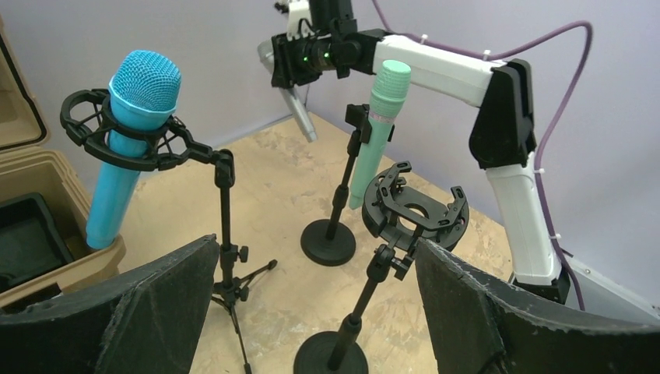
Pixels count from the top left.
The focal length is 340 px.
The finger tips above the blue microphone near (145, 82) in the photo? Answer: No.
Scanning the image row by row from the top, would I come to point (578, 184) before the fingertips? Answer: Yes.
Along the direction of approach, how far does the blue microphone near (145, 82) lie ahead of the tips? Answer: Approximately 14.5 centimeters.
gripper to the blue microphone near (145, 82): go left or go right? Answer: I'd say left.
